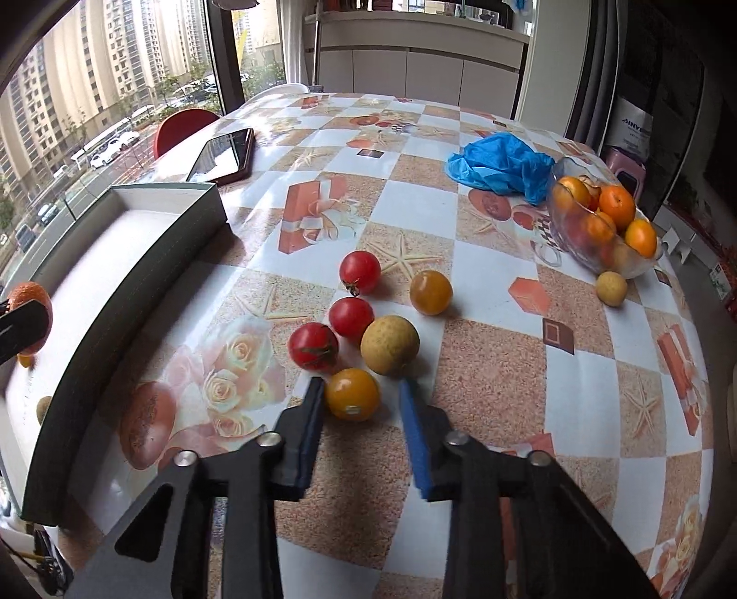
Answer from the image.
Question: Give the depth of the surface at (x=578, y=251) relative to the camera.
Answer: 17 cm.

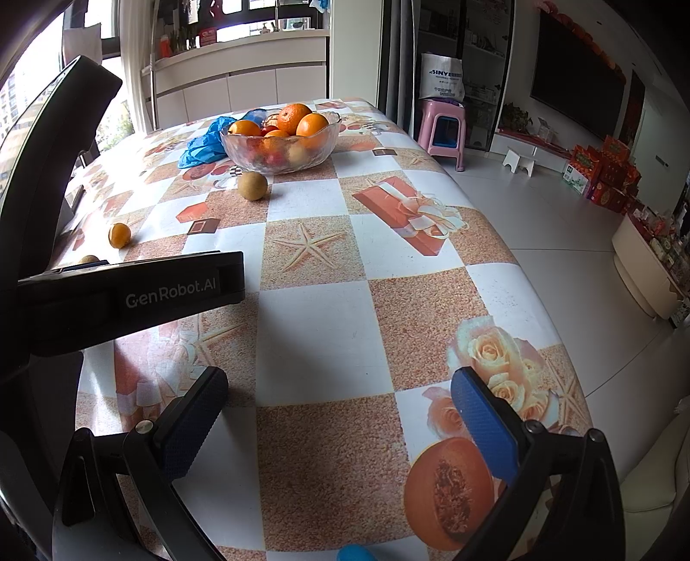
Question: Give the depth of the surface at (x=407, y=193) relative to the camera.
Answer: 21 cm.

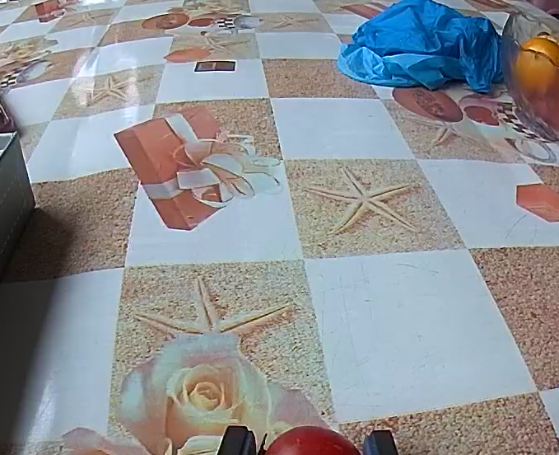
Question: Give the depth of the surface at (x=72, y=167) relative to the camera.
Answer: 23 cm.

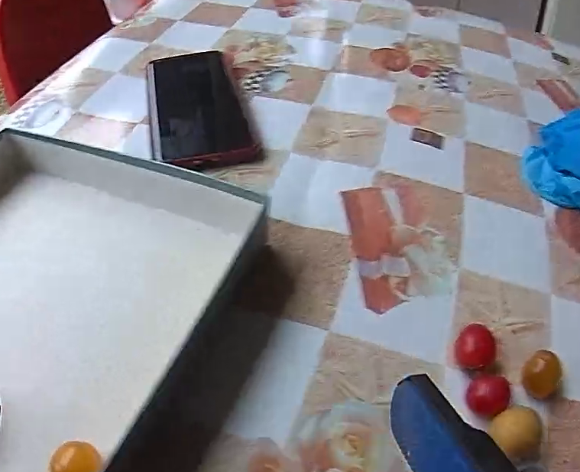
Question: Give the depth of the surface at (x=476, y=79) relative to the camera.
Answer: 43 cm.

